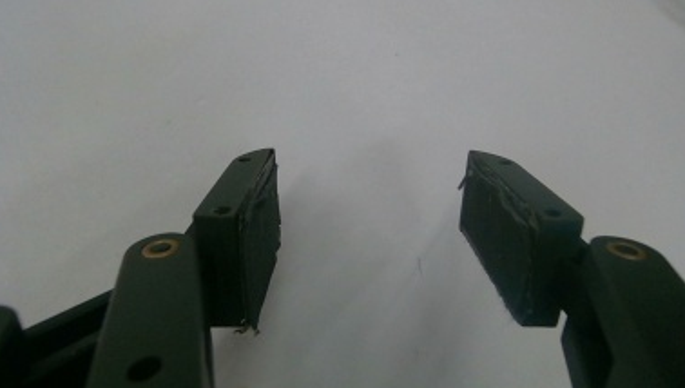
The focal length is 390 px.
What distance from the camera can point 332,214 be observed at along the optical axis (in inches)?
5.02

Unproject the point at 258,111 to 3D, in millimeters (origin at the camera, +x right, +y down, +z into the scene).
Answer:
(-29, -28, 133)

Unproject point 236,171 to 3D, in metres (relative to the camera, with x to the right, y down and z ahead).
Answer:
(-0.024, -0.005, 0.090)

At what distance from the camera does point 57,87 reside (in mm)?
123

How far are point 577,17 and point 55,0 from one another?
0.207 meters

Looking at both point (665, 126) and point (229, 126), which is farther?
point (665, 126)

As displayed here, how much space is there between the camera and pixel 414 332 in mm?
122

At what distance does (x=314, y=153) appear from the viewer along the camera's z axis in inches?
5.21

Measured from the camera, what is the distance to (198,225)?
0.236ft

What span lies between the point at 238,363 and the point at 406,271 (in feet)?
0.187

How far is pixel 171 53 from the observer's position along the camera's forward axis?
134 millimetres

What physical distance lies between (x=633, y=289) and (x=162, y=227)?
0.114 meters

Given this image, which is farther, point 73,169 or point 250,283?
point 73,169

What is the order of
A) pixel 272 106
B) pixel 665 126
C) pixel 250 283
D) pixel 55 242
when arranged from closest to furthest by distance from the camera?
pixel 250 283
pixel 55 242
pixel 272 106
pixel 665 126

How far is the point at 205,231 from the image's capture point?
72 millimetres

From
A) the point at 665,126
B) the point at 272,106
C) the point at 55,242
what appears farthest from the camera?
the point at 665,126

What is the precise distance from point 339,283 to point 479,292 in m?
0.046

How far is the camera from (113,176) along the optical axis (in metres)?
0.119

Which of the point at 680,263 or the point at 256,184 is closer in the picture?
the point at 256,184

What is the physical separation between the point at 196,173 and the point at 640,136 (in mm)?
174

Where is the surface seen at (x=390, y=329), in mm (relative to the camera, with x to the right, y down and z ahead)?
(15, 41, 121)

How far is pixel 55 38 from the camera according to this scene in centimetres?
12.8
